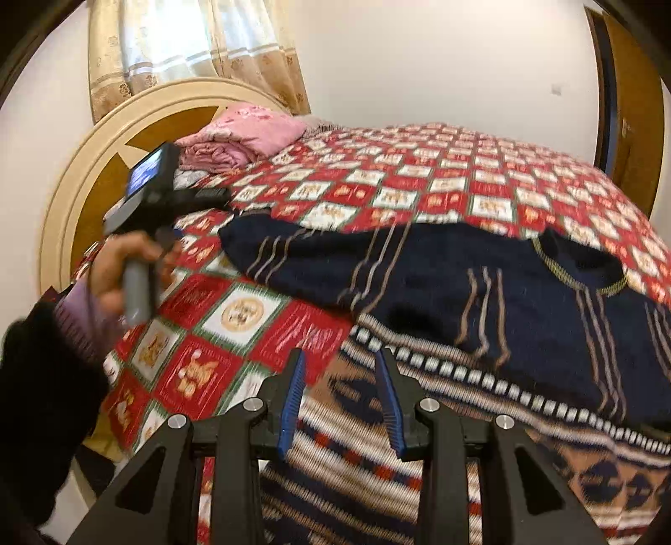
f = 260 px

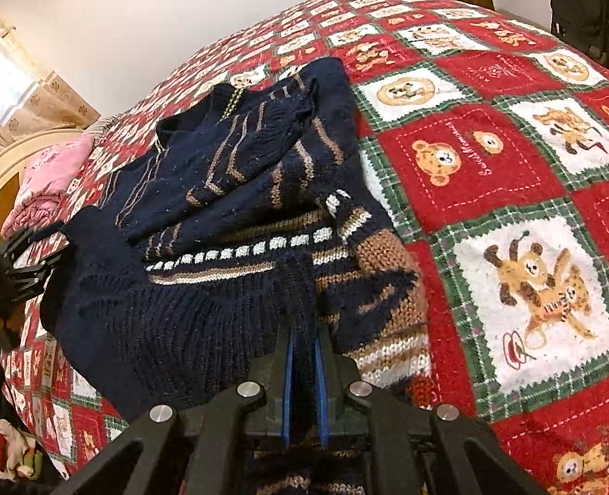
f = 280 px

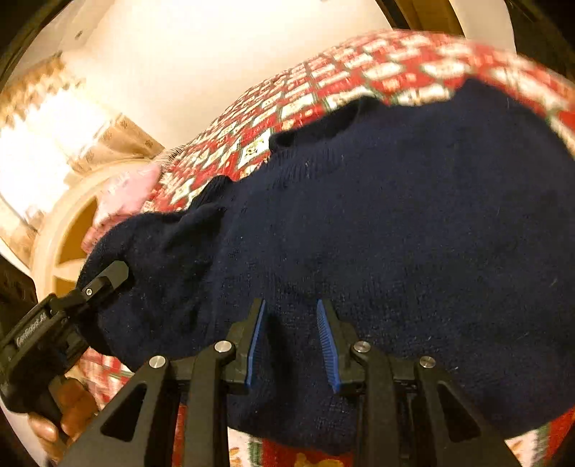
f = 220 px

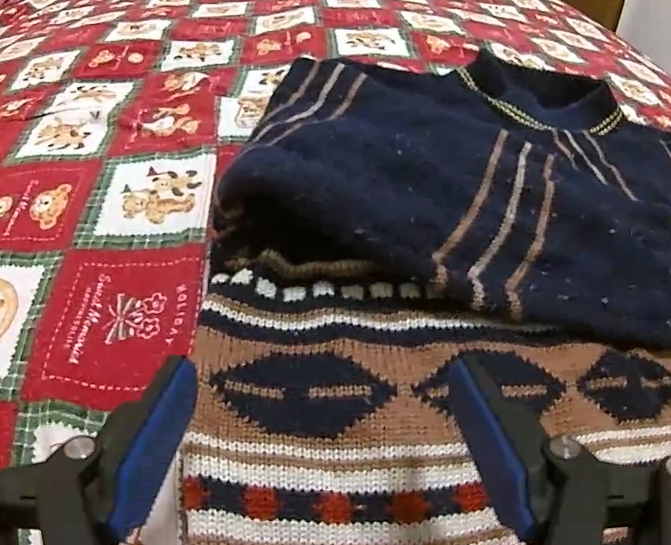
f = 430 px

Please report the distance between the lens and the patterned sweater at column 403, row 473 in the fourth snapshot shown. Roughly 137 millimetres
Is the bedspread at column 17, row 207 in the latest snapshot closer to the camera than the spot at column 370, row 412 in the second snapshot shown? No
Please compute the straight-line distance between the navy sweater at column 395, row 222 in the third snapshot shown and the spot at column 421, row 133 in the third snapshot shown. Roughly 86 millimetres
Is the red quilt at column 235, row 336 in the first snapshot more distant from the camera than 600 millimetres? No
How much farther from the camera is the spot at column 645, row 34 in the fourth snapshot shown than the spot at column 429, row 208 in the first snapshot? 1400 millimetres
